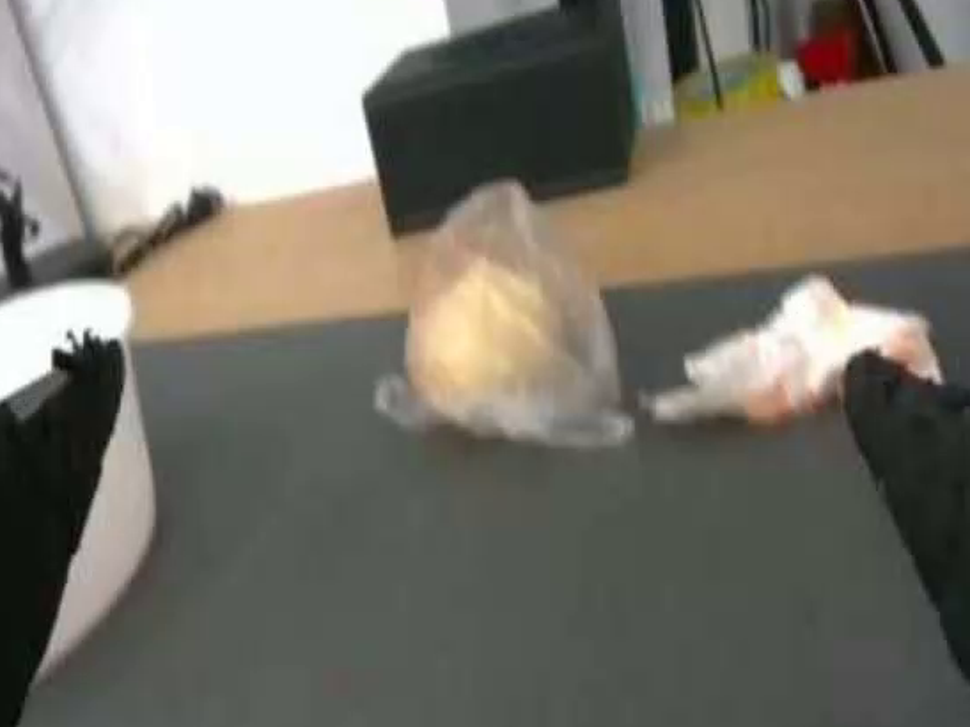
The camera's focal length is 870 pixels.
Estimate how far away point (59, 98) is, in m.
1.08
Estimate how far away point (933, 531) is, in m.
0.10
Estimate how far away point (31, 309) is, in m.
0.52
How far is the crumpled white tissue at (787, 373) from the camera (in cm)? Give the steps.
True size ≈ 4.6 cm
Endpoints: (772, 313), (799, 416)
Size in the image = √((799 - 772)² + (416 - 313)²) = 106 px
Depth = focal length · true size / size in the image = 870 · 4.6 / 106 = 37.8 cm
